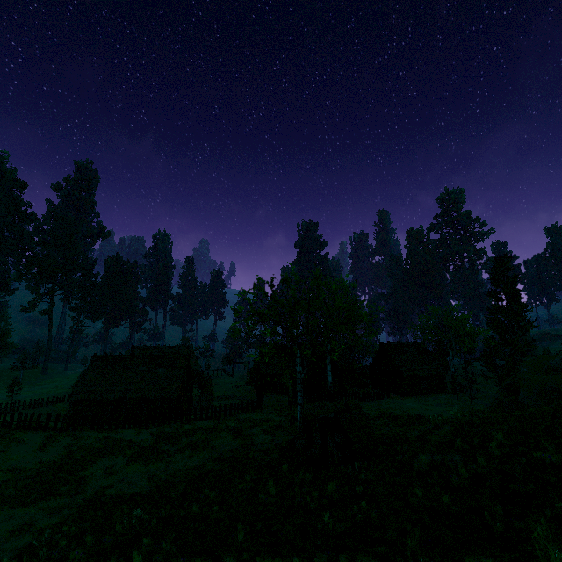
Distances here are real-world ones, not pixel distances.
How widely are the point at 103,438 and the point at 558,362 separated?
3200cm

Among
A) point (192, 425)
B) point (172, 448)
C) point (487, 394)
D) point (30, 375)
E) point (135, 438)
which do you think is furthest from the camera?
point (30, 375)

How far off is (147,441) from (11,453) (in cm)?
800

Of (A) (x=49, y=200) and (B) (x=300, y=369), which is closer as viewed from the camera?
(B) (x=300, y=369)

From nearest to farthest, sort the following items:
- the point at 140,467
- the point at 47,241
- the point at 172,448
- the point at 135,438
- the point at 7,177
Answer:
1. the point at 140,467
2. the point at 172,448
3. the point at 135,438
4. the point at 47,241
5. the point at 7,177

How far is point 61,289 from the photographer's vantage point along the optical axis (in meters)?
65.5

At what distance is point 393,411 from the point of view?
33.6m

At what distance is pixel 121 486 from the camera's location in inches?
571

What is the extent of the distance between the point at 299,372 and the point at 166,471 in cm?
926

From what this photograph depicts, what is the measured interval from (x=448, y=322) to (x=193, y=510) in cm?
4677

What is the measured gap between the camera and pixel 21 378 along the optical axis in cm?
5375

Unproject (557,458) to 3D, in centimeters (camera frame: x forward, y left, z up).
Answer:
(705, -693, -446)

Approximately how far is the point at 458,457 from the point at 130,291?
8154 centimetres

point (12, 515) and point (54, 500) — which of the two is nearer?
point (12, 515)

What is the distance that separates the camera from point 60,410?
37562 mm

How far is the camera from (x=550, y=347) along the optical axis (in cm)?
6875

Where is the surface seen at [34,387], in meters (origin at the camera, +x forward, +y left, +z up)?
(52.09, 45.66, -19.78)

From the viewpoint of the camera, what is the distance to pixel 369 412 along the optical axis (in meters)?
29.6

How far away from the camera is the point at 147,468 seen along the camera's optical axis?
54.4ft

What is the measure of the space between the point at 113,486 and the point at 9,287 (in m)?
81.2

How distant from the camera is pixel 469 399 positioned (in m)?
39.5

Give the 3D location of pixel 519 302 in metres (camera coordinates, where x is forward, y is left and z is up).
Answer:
(50.31, -42.69, -3.85)

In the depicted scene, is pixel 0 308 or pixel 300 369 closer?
pixel 300 369
